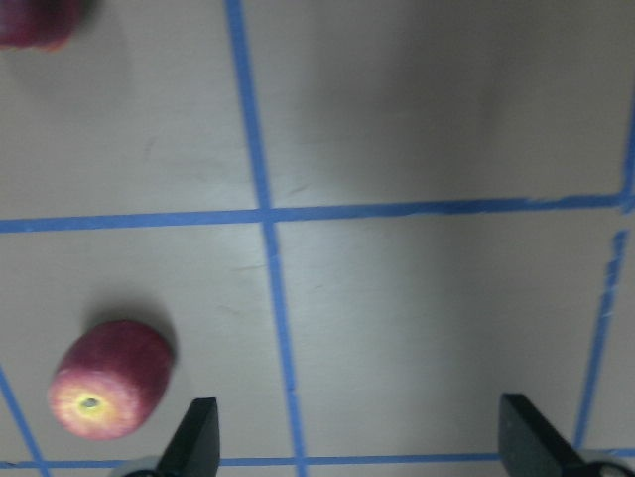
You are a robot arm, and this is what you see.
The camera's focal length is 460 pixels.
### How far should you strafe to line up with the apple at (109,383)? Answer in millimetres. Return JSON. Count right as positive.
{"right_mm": -154}

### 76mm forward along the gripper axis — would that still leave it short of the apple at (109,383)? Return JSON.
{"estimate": true}

